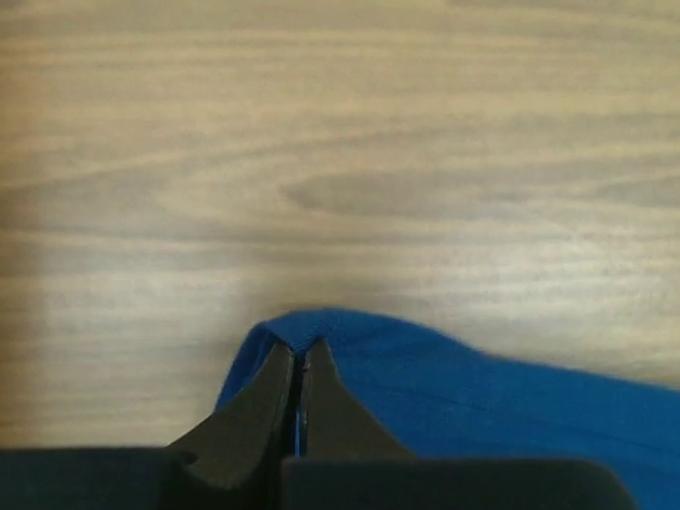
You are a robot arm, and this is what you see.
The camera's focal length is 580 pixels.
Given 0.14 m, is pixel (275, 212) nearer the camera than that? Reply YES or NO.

NO

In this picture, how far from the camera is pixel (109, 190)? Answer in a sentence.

I'd estimate 0.199 m.

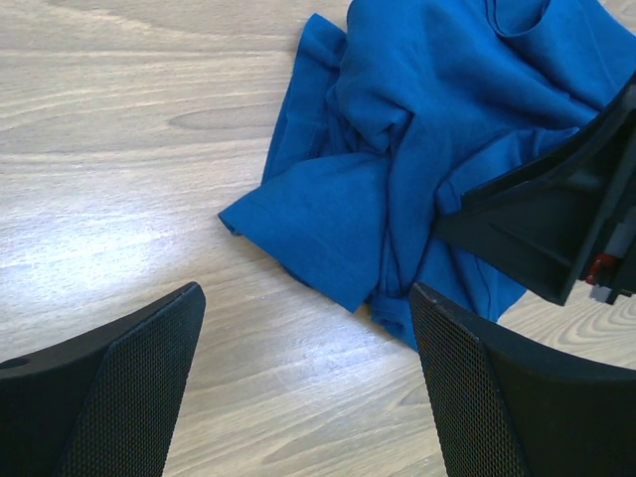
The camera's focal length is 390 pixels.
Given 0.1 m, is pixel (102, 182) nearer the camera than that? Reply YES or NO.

NO

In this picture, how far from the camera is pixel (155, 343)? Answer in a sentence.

I'd estimate 0.108 m.

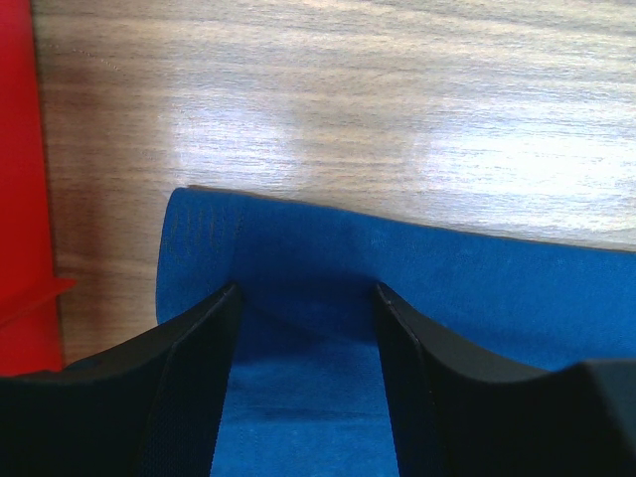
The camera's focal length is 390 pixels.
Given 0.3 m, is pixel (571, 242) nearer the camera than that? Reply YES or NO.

YES

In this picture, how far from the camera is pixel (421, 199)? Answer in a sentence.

I'd estimate 0.145 m.

